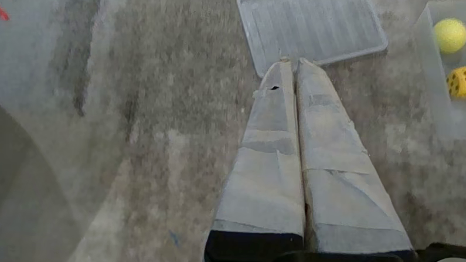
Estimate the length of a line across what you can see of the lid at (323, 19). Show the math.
True span ≈ 27.5 cm
Endpoints: (246, 36), (374, 9)
Apparent span = √((374 − 246)² + (36 − 9)²) = 131 px
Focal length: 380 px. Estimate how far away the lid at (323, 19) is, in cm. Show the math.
Distance from the camera = focal length × true span ÷ apparent span = 380 × 27.5 ÷ 131 = 79.8 cm
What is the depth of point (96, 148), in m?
0.68
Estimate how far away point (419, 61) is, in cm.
76.3
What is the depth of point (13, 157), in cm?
66.4
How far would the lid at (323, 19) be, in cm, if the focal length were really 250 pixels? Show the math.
Distance from the camera = focal length × true span ÷ apparent span = 250 × 27.5 ÷ 131 = 52.5 cm
